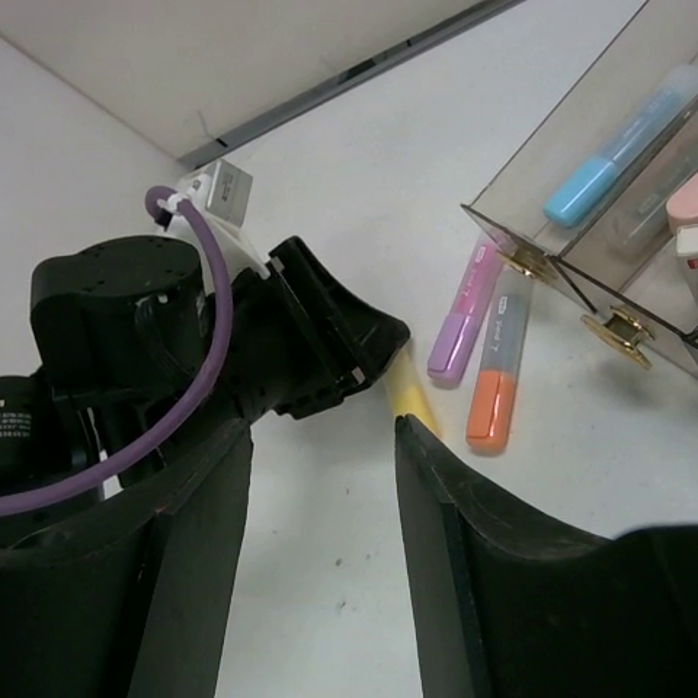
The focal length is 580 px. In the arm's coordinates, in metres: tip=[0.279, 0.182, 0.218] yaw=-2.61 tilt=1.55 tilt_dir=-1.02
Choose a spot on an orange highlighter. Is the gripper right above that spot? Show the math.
Orange highlighter: pixel (493, 396)
Where the gripper would land: (608, 586)
Gap right in the picture ≈ -0.028 m
Gap up in the picture ≈ 0.107 m
Picture right, in the arm's axes = (cos(yaw), sin(yaw)) = (cos(-2.61), sin(-2.61)) = (-0.862, -0.507)
Picture up, in the arm's axes = (-sin(yaw), cos(yaw)) = (0.507, -0.862)
Move = gap right × picture right + gap up × picture up = -0.028 × (-0.862, -0.507) + 0.107 × (0.507, -0.862) = (0.078, -0.078) m
Target = tip + move = (0.279, 0.182) + (0.078, -0.078) = (0.357, 0.104) m
Length of the move = √(0.078² + (-0.078)²) = 0.110 m
Lined up (within 0.02 m)? 0.110 ≥ 0.02, so no
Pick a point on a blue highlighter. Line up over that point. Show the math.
Blue highlighter: pixel (591, 182)
Where the gripper would land: (608, 586)
Gap right in the picture ≈ 0.065 m (measured in the arm's xy plane; from this camera angle, the point appears left of the landing spot)
Gap up in the picture ≈ 0.213 m
Picture right, in the arm's axes = (cos(yaw), sin(yaw)) = (cos(-2.61), sin(-2.61)) = (-0.862, -0.507)
Picture up, in the arm's axes = (-sin(yaw), cos(yaw)) = (0.507, -0.862)
Move = gap right × picture right + gap up × picture up = 0.065 × (-0.862, -0.507) + 0.213 × (0.507, -0.862) = (0.052, -0.217) m
Target = tip + move = (0.279, 0.182) + (0.052, -0.217) = (0.331, -0.035) m
Length of the move = √(0.052² + (-0.217)²) = 0.223 m
Lined up to begin with (within 0.02 m)? 0.223 ≥ 0.02, so no
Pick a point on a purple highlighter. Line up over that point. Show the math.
Purple highlighter: pixel (458, 335)
Where the gripper would land: (608, 586)
Gap right in the picture ≈ -0.042 m
Gap up in the picture ≈ 0.158 m
Picture right, in the arm's axes = (cos(yaw), sin(yaw)) = (cos(-2.61), sin(-2.61)) = (-0.862, -0.507)
Picture up, in the arm's axes = (-sin(yaw), cos(yaw)) = (0.507, -0.862)
Move = gap right × picture right + gap up × picture up = -0.042 × (-0.862, -0.507) + 0.158 × (0.507, -0.862) = (0.116, -0.115) m
Target = tip + move = (0.279, 0.182) + (0.116, -0.115) = (0.395, 0.067) m
Length of the move = √(0.116² + (-0.115)²) = 0.163 m
Lined up to begin with (within 0.02 m)? 0.163 ≥ 0.02, so no
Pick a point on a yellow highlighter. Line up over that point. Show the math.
Yellow highlighter: pixel (403, 384)
Where the gripper would land: (608, 586)
Gap right in the picture ≈ -0.086 m
Gap up in the picture ≈ 0.140 m
Picture right, in the arm's axes = (cos(yaw), sin(yaw)) = (cos(-2.61), sin(-2.61)) = (-0.862, -0.507)
Picture up, in the arm's axes = (-sin(yaw), cos(yaw)) = (0.507, -0.862)
Move = gap right × picture right + gap up × picture up = -0.086 × (-0.862, -0.507) + 0.140 × (0.507, -0.862) = (0.145, -0.077) m
Target = tip + move = (0.279, 0.182) + (0.145, -0.077) = (0.424, 0.105) m
Length of the move = √(0.145² + (-0.077)²) = 0.164 m
Lined up to begin with (within 0.02 m)? 0.164 ≥ 0.02, so no
